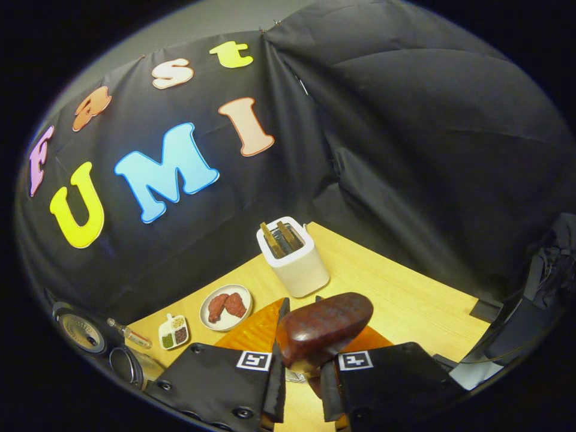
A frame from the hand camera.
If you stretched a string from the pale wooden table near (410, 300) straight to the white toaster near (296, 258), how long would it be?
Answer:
0.299 meters
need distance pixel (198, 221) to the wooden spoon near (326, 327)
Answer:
0.758 meters
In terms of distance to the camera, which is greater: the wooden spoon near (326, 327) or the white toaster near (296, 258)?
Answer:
the white toaster
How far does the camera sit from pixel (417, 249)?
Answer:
0.712 meters
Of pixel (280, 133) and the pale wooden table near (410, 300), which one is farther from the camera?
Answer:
pixel (280, 133)
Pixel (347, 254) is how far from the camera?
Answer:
0.577 meters
